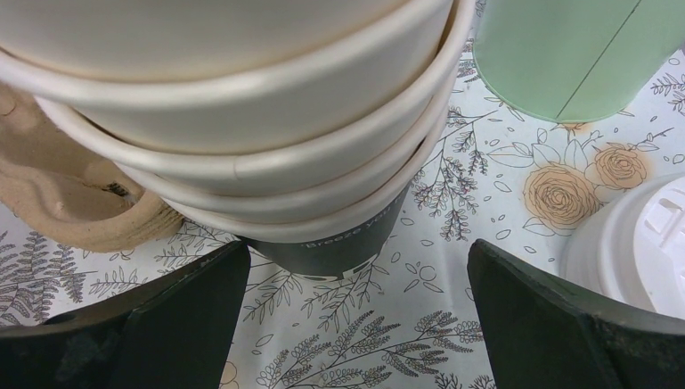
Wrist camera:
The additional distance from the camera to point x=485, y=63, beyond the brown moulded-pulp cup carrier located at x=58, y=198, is 8 cm.
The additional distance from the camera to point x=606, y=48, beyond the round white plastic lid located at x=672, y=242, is 4 cm.
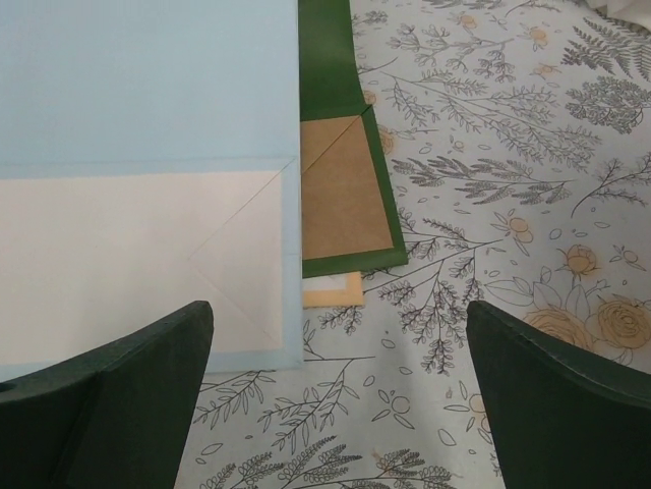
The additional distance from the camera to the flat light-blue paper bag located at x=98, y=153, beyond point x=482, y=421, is 4 cm.
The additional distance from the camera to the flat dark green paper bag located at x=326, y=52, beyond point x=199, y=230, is 6 cm.
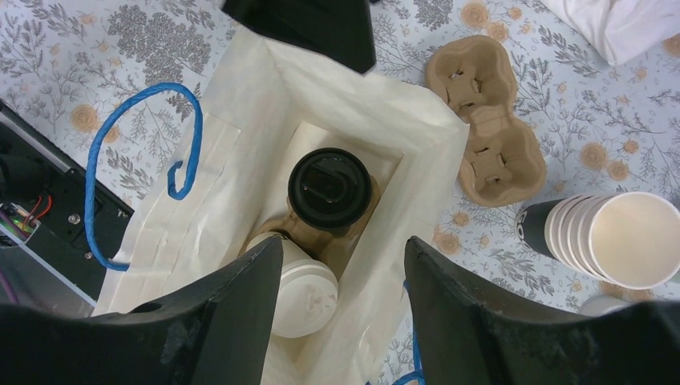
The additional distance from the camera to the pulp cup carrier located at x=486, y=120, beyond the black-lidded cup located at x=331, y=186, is 7 cm.
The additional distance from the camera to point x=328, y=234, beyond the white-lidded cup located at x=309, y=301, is 8 cm.
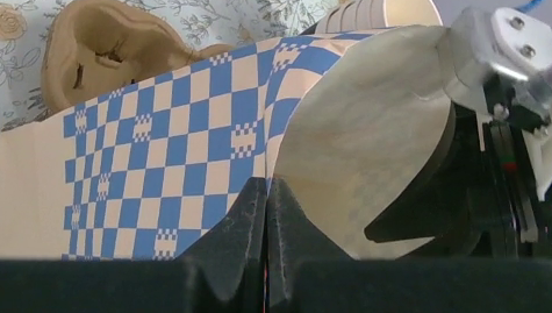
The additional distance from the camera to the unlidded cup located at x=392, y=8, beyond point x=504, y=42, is 24 cm.
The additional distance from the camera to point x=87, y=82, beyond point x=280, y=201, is 24 cm.
